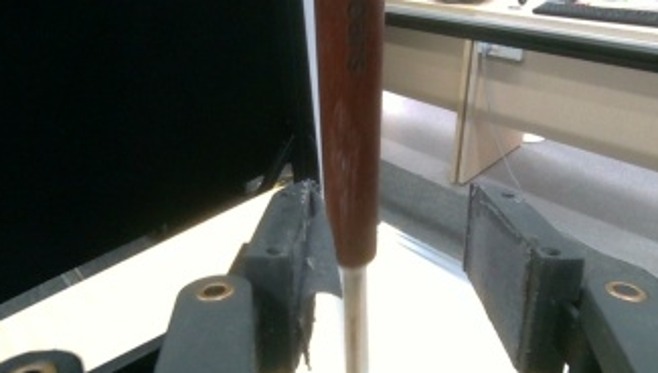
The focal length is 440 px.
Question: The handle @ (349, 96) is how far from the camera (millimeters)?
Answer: 123 millimeters

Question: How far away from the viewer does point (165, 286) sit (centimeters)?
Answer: 58.6 centimeters

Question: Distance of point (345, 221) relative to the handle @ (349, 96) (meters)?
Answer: 0.038 meters

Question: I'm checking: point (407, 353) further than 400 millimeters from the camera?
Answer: yes

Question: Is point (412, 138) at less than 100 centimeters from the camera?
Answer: no

